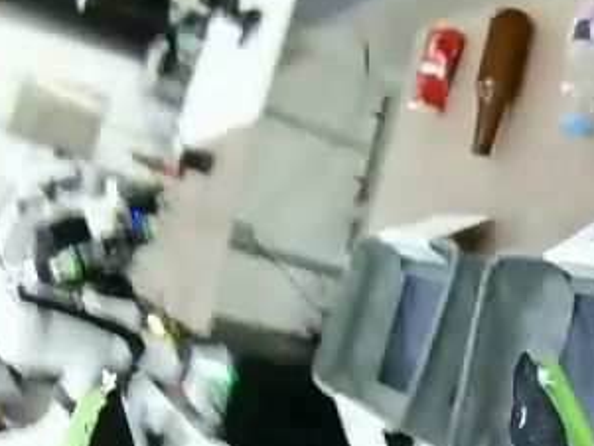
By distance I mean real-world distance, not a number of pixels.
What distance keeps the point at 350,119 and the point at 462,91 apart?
5.565 ft

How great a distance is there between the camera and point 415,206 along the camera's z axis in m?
1.054

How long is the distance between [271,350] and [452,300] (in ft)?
4.498

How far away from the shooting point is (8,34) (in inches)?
208.82

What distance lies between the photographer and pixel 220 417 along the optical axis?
1911 mm

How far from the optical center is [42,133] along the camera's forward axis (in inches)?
213.18

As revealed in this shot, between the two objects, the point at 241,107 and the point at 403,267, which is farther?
the point at 241,107

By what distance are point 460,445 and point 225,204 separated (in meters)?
1.335

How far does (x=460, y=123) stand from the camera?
0.994 meters

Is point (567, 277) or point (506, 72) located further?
point (506, 72)

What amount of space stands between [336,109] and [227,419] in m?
1.268

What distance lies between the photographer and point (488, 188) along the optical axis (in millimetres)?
895

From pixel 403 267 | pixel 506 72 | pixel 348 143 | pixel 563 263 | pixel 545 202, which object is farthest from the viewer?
pixel 348 143

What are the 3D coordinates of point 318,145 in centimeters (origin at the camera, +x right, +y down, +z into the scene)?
(8.0, -28.6, 264.9)

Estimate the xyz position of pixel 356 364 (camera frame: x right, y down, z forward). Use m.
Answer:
(0.084, 0.201, 1.016)

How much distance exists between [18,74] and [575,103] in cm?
532.6

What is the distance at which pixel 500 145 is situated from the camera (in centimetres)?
89.8

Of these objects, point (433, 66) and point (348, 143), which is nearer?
point (433, 66)

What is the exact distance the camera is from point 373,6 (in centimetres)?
380.3

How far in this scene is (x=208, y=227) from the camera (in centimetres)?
204.0

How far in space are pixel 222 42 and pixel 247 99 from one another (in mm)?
518

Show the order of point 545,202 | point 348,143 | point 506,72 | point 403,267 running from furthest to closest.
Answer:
1. point 348,143
2. point 403,267
3. point 506,72
4. point 545,202

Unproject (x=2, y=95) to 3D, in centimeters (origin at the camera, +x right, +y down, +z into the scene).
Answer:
(-230.0, -99.6, 530.0)
